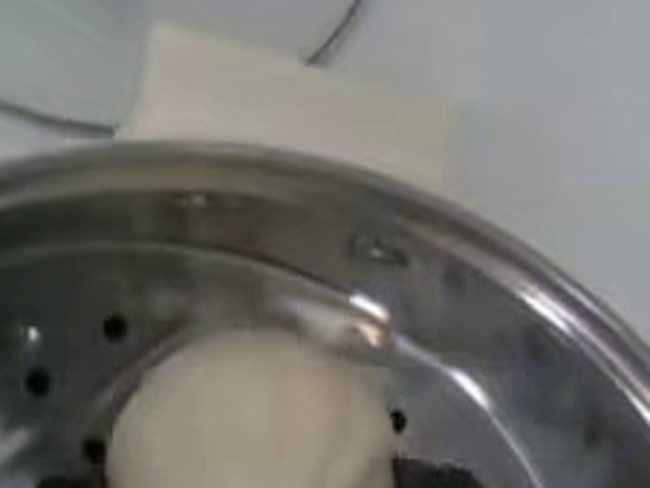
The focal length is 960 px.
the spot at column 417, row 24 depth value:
0.479 m.
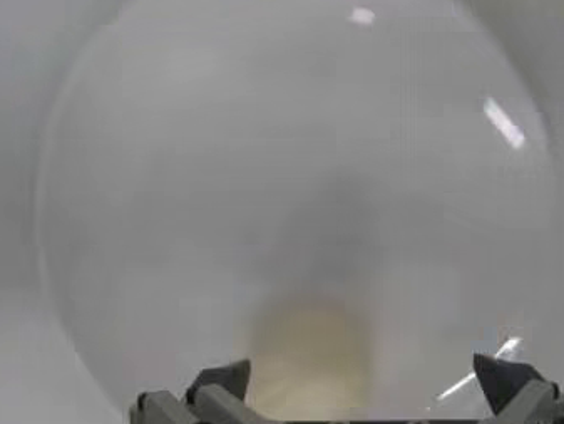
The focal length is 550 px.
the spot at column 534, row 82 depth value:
0.378 m.
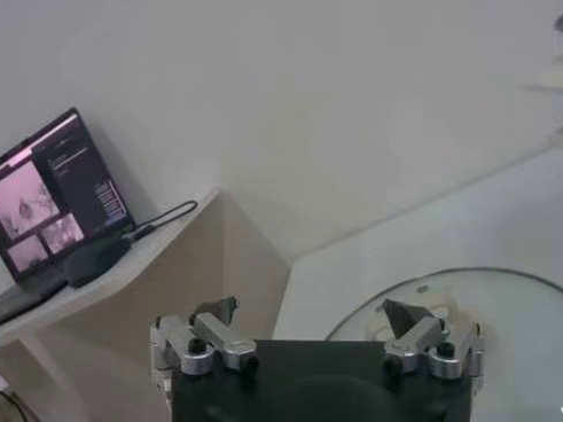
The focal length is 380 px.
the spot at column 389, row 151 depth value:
0.651 m.
